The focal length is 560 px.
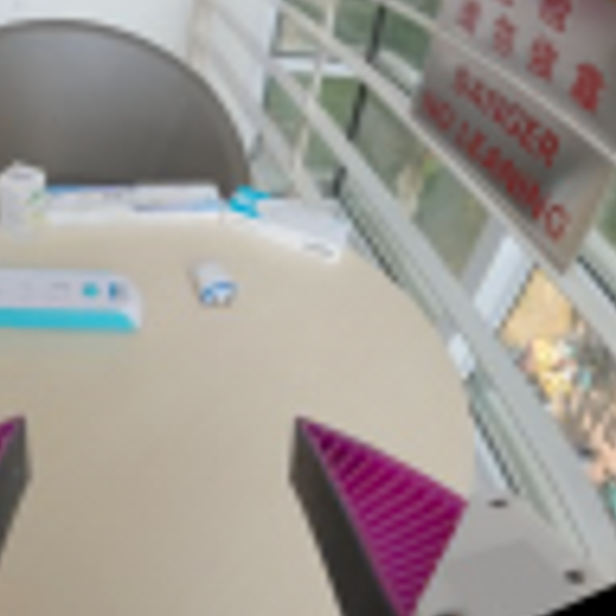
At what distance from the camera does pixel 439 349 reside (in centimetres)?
63.1

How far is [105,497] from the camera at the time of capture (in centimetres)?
40.7

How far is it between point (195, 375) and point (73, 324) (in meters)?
0.128

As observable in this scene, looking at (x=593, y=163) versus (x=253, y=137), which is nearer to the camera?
(x=593, y=163)

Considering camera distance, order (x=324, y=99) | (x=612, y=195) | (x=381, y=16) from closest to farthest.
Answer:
(x=612, y=195)
(x=381, y=16)
(x=324, y=99)

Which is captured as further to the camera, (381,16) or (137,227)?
(381,16)

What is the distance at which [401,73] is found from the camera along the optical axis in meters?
2.654

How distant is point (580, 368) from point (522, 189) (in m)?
1.302

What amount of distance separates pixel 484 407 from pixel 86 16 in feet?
7.929

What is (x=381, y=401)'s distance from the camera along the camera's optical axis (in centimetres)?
55.7

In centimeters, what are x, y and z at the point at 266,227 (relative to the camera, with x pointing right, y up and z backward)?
(-5.1, 9.9, -69.5)

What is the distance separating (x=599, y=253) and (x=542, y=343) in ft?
1.269

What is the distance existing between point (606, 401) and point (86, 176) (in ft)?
5.536

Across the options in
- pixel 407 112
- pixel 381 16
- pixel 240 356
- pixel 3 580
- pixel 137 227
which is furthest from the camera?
pixel 381 16

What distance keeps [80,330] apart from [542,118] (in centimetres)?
59.0

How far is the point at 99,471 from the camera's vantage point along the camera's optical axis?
42.1cm

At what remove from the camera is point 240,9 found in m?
2.214

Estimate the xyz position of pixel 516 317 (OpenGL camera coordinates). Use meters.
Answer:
(0.795, -0.060, -2.021)

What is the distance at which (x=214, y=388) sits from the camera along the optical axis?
1.692ft

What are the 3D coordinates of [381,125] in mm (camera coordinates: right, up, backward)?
(406, 910, -2765)

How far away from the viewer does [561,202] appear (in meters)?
0.631

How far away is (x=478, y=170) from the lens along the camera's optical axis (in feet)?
2.498

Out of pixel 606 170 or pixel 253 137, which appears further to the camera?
pixel 253 137
